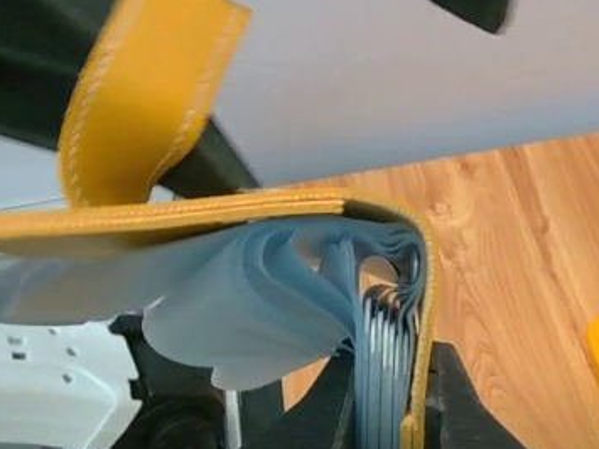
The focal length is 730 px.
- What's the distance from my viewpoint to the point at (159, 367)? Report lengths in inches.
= 18.1
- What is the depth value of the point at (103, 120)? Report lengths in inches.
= 5.2
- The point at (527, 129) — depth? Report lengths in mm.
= 755
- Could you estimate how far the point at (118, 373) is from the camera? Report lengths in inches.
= 17.3
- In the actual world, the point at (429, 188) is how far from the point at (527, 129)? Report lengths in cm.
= 13.9
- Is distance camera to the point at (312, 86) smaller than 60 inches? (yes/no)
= Yes
